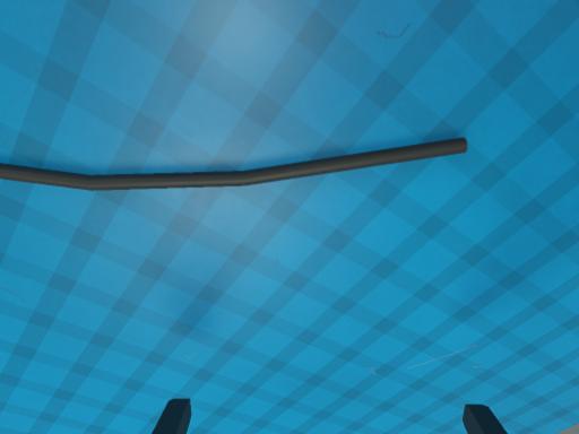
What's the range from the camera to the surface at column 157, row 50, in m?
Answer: approx. 0.077 metres
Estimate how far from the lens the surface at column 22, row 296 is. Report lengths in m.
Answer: approx. 0.114 metres
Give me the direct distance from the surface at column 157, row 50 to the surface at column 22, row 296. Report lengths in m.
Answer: approx. 0.088 metres
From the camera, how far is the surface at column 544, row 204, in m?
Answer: approx. 0.106 metres
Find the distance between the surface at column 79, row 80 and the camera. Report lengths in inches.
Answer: approx. 3.1 inches
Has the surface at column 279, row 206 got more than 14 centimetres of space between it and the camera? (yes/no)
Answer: no
